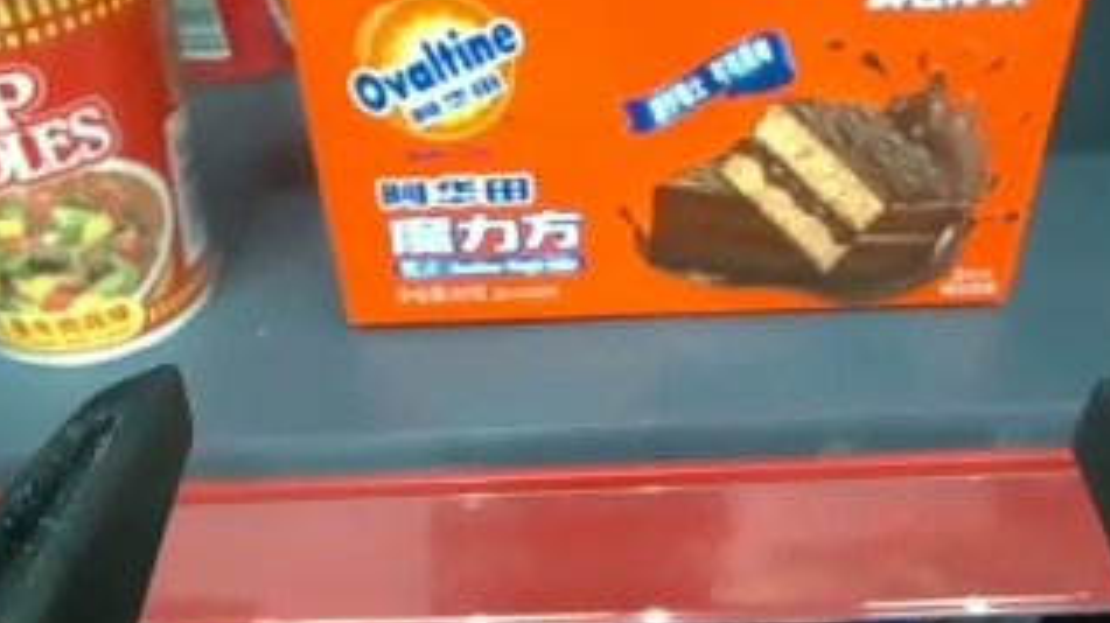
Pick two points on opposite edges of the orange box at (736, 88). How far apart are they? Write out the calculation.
Actual size ~ 17.0 cm
Edges: (307, 105), (1059, 76)
Size in the image = sqrt((1059 - 307)**2 + (105 - 76)**2) = 753 px
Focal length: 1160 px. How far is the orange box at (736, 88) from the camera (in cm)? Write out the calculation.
Distance = focal length * actual size / size in the image = 1160 * 17.0 / 753 = 26.2 cm
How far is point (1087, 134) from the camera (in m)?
0.365
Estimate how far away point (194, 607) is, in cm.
28.4
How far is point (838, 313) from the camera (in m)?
0.302
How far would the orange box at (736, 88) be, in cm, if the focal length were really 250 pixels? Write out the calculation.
Distance = focal length * actual size / size in the image = 250 * 17.0 / 753 = 5.6 cm
